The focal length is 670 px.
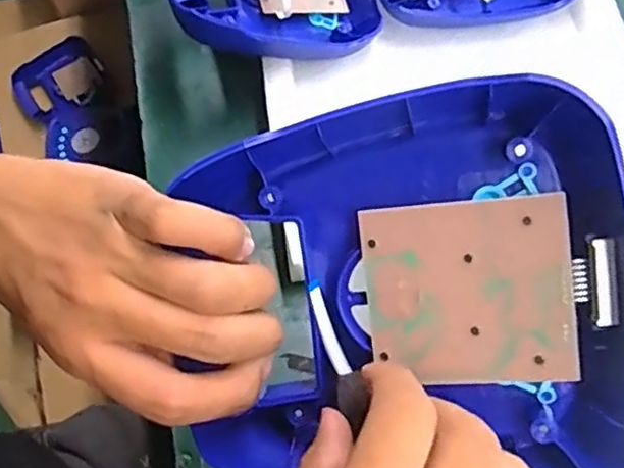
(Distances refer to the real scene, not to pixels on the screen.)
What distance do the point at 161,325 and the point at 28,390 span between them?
1.023 meters

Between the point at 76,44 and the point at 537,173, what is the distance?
126.2cm

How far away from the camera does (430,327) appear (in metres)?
0.284

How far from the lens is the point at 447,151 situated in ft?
0.927

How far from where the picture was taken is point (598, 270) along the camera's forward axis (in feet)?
0.879

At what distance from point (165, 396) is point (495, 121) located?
17.1 centimetres

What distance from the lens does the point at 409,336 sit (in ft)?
0.940

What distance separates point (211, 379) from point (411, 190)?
0.114 metres

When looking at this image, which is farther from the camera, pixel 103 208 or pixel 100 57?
pixel 100 57

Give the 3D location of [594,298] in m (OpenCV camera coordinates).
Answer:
(0.108, 0.024, 0.270)

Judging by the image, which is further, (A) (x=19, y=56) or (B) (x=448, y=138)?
(A) (x=19, y=56)

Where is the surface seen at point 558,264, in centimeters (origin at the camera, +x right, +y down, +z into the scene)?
(9.6, 1.2, 27.3)

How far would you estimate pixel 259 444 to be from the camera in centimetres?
29.7

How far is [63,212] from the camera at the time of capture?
28.0cm

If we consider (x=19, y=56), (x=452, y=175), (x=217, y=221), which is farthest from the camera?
(x=19, y=56)

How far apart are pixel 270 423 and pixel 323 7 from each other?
0.378m

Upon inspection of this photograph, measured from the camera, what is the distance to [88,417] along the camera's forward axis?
0.610 m

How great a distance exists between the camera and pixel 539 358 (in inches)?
10.98

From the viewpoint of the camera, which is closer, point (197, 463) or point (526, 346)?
point (526, 346)

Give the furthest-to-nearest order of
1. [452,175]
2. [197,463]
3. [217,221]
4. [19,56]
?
[19,56] > [197,463] > [452,175] > [217,221]

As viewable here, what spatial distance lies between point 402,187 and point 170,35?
38.0cm

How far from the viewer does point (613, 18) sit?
0.569 m

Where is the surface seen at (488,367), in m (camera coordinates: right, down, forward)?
(0.071, 0.054, 0.283)
